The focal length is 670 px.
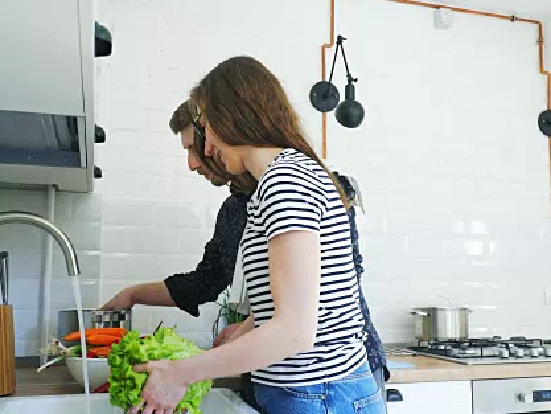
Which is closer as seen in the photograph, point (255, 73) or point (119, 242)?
point (255, 73)

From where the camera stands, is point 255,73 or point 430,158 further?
point 430,158

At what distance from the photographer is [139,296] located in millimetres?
2078

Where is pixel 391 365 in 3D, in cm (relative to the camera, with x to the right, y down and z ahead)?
(36, 49, 207)

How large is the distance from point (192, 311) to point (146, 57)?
44.3 inches

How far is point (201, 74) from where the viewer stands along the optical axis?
2.69 m

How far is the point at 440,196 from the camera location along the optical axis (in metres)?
2.96

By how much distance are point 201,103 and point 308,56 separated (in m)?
1.56

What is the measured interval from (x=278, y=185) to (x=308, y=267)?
0.49 feet

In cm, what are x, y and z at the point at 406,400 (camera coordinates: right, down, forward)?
(39, 58, 200)

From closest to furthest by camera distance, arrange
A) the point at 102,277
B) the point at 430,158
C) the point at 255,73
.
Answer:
1. the point at 255,73
2. the point at 102,277
3. the point at 430,158

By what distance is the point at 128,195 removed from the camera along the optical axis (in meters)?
2.54

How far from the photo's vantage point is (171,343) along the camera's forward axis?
4.16 feet

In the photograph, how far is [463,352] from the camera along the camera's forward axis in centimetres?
228

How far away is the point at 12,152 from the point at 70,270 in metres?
0.67

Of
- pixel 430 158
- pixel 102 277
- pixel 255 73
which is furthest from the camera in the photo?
pixel 430 158

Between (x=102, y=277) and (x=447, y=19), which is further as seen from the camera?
(x=447, y=19)

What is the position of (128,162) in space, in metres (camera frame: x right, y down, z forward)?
(-0.55, -0.17, 2.56)

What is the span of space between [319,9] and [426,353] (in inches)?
59.0

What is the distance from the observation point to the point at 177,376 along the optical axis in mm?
1149

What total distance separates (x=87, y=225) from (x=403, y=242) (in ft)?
4.22

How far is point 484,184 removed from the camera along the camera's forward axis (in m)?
3.02

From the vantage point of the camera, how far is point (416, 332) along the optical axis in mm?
2706
